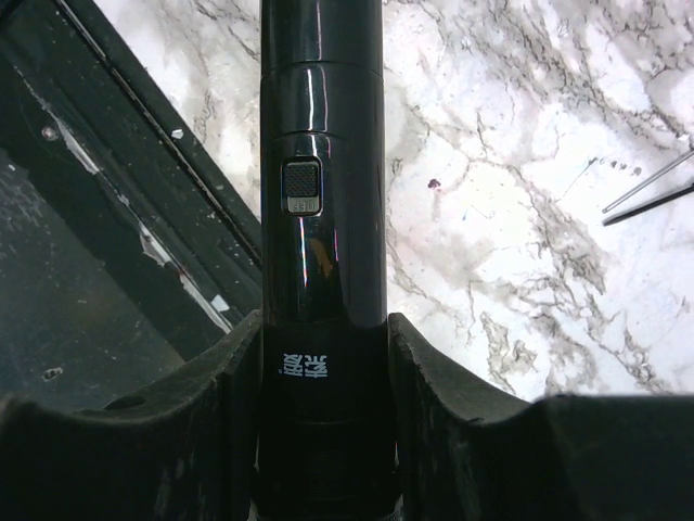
Operator: need distance pixel [523, 153] to pixel [573, 360]
[A] 11.3 centimeters [B] 18.9 centimeters [C] 31.6 centimeters
Robot: B
Operator: Where along the depth axis is pixel [81, 386], counting from the camera?
[A] 81.1 centimeters [B] 44.0 centimeters [C] 23.9 centimeters
Robot: B
Operator: Pixel [339, 239] or pixel [527, 307], farther from camera?
[A] pixel [527, 307] [B] pixel [339, 239]
Robot: A
Operator: For this image, determine the depth of pixel [523, 153].
[A] 33.0 centimeters [B] 20.8 centimeters
Robot: A
